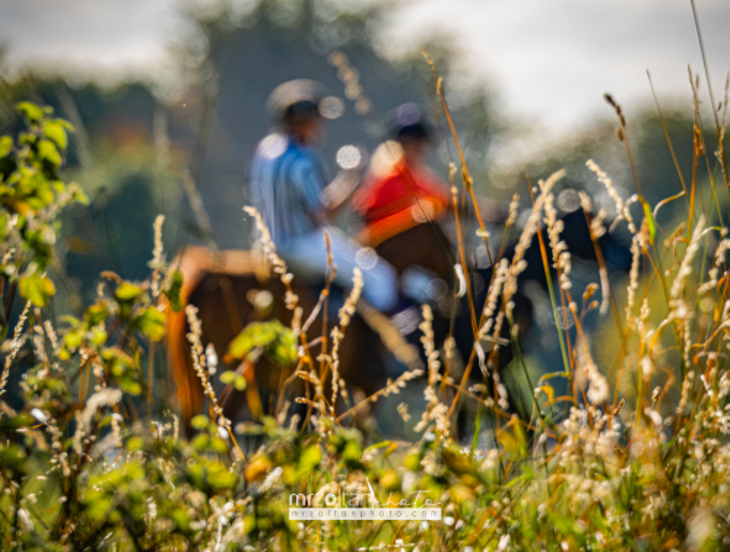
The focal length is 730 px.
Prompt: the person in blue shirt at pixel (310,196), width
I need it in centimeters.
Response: around 49.0 centimeters

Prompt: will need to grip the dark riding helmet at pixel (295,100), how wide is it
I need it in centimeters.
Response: around 18.2 centimeters

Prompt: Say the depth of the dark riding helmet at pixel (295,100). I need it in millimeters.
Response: around 3546 millimeters

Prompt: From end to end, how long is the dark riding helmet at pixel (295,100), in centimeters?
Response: around 30.3 centimeters

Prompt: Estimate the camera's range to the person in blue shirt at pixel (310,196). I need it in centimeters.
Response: around 344.0 centimeters

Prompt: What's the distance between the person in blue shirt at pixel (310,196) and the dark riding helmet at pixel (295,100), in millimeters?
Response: around 498 millimeters

